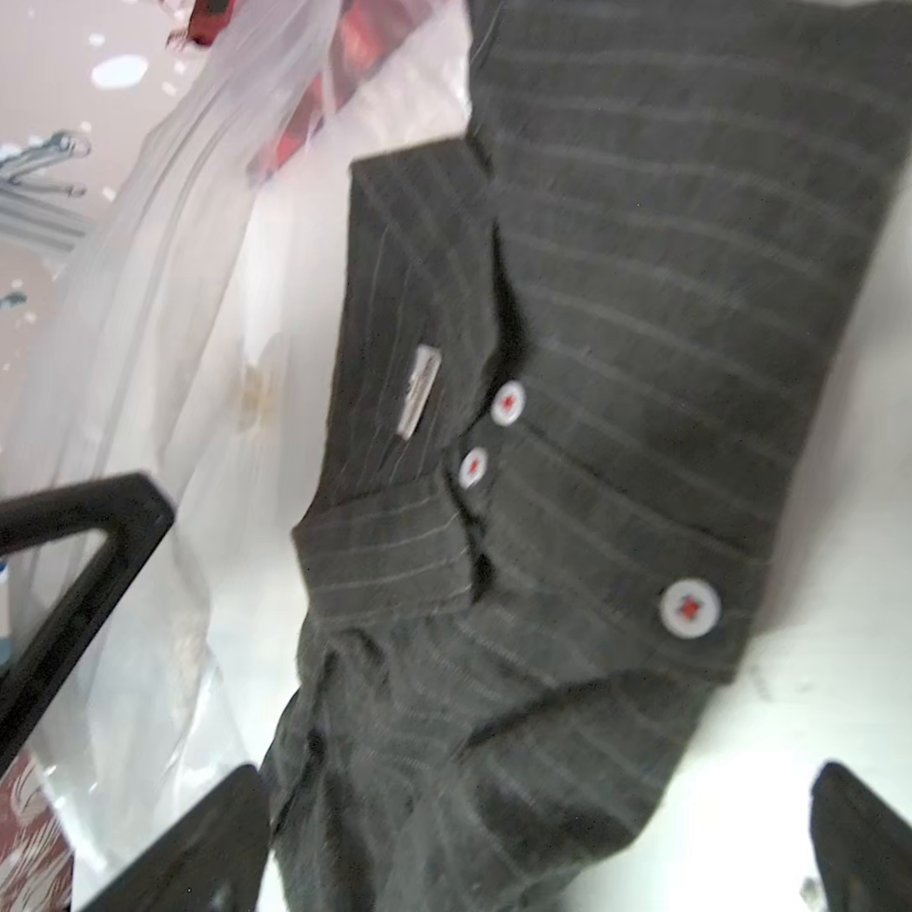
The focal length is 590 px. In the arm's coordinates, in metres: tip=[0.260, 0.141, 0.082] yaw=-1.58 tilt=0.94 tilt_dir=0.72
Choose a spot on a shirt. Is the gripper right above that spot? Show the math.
Shirt: pixel (613, 256)
Where the gripper would land: (731, 717)
Error right in the picture ≈ -0.015 m
Error up in the picture ≈ 0.114 m
Picture right, in the arm's axes = (cos(yaw), sin(yaw)) = (cos(-1.58), sin(-1.58)) = (-0.009, -1.000)
Picture up, in the arm's axes = (-sin(yaw), cos(yaw)) = (1.000, -0.009)
Move = error right × picture right + error up × picture up = -0.015 × (-0.009, -1.000) + 0.114 × (1.000, -0.009) = (0.114, 0.014) m
Goal = tip + move = (0.260, 0.141) + (0.114, 0.014) = (0.374, 0.155) m
Distance to move = √(0.114² + 0.014²) = 0.115 m
Lined up (within 0.02 m)? 0.115 ≥ 0.02, so no
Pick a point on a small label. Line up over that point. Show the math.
Small label: pixel (427, 358)
Where the gripper would land: (731, 717)
Error right in the picture ≈ -0.101 m
Error up in the picture ≈ 0.107 m
Picture right, in the arm's axes = (cos(yaw), sin(yaw)) = (cos(-1.58), sin(-1.58)) = (-0.009, -1.000)
Picture up, in the arm's axes = (-sin(yaw), cos(yaw)) = (1.000, -0.009)
Move = error right × picture right + error up × picture up = -0.101 × (-0.009, -1.000) + 0.107 × (1.000, -0.009) = (0.108, 0.100) m
Goal = tip + move = (0.260, 0.141) + (0.108, 0.100) = (0.368, 0.241) m
Distance to move = √(0.108² + 0.100²) = 0.147 m
Already lined up (within 0.02 m)? 0.147 ≥ 0.02, so no
